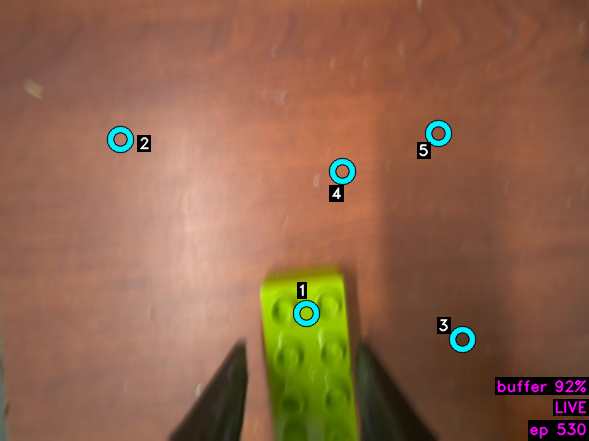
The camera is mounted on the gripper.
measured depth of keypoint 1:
9cm
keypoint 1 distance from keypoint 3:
8cm
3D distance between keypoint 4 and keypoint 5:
5cm
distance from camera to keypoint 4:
11cm
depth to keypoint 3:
11cm
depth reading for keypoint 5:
10cm
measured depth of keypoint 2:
11cm
